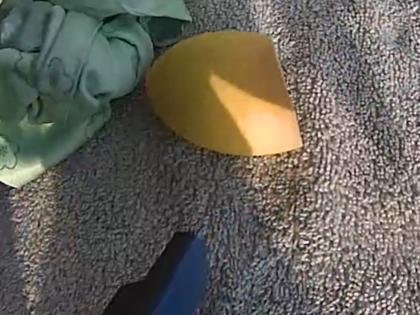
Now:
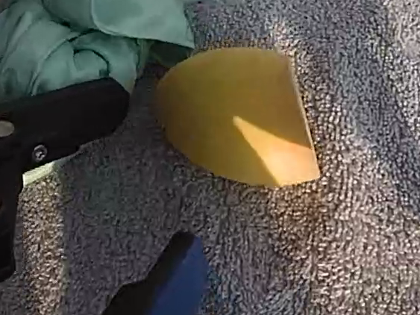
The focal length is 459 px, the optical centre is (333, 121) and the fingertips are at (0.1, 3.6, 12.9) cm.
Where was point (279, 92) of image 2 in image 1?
[263, 74]
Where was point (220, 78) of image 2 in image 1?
[207, 61]
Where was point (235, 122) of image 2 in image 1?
[222, 102]
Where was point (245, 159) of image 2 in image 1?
[232, 135]
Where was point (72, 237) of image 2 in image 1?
[70, 213]
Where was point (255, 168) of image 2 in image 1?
[241, 144]
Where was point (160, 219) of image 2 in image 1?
[153, 194]
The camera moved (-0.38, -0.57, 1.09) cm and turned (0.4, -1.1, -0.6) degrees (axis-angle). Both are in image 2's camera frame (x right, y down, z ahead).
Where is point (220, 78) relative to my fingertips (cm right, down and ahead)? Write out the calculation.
In image 1: (207, 61)
Lens distortion: small
Corrected for the turn = (207, 61) rotated by (-0.4, 1.1, 0.6) degrees = (217, 63)
Shift in y = 63 − 78 = -15 px
Pixels from centre = 63 − 121 = -58 px
Depth = (focal length × move down − pixels from centre × move ahead) ÷ shift = (459 × (-0.57) − (-58) × 1.09) ÷ (-15) = (-261.63 − (-63.22)) ÷ (-15) = -198.41 ÷ (-15) = 13.2 cm
Right of the camera = (x − centre x) × depth ÷ focal length = (220 − 333) × 13.2 ÷ 459 = -3.2 cm
Down from the camera = (y − centre y) × depth ÷ focal length = (78 − 121) × 13.2 ÷ 459 = -1.2 cm
From the fingertips = (right, down, depth) − fingertips = (-3.2, -1.2, 13.2) − (0.1, 3.6, 12.9) = (-3.3, -4.8, 0.3) cm
Is that point where the fingertips would close? no
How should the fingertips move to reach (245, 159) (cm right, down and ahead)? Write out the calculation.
In image 1: (232, 135)
Lens distortion: small
Corrected for the turn = (232, 135) rotated by (-0.4, 1.1, 0.6) degrees = (241, 137)
Shift in y = 137 − 159 = -22 px
Pixels from centre = 137 − 121 = 16 px
Depth = (focal length × move down − pixels from centre × move ahead) ÷ shift = (459 × (-0.57) − 16 × 1.09) ÷ (-22) = (-261.63 − 17.44) ÷ (-22) = -279.07 ÷ (-22) = 12.7 cm
Right of the camera = (x − centre x) × depth ÷ focal length = (245 − 333) × 12.7 ÷ 459 = -2.4 cm
Down from the camera = (y − centre y) × depth ÷ focal length = (159 − 121) × 12.7 ÷ 459 = 1.1 cm
From the fingertips = (right, down, depth) − fingertips = (-2.4, 1.1, 12.7) − (0.1, 3.6, 12.9) = (-2.5, -2.5, -0.2) cm
Is that point where the fingertips would close? no
